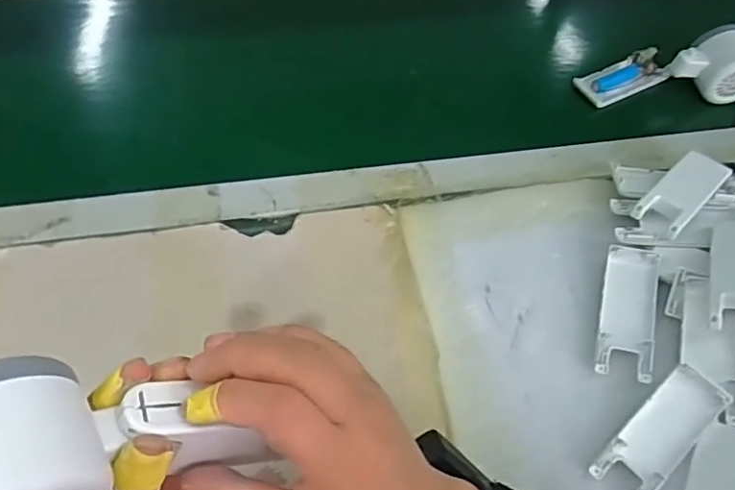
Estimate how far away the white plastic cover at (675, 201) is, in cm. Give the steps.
Opposite edges: (724, 166), (661, 237)
True size ≈ 8.0 cm
Size in pixels = √((724 - 661)² + (237 - 166)²) = 95 px
Focal length ≈ 590 px
Depth = focal length · true size / size in pixels = 590 · 8.0 / 95 = 49.7 cm
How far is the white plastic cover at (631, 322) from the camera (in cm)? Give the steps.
Opposite edges: (650, 250), (638, 380)
True size ≈ 10.0 cm
Size in pixels = √((650 - 638)² + (380 - 250)²) = 131 px
Depth = focal length · true size / size in pixels = 590 · 10.0 / 131 = 45.0 cm
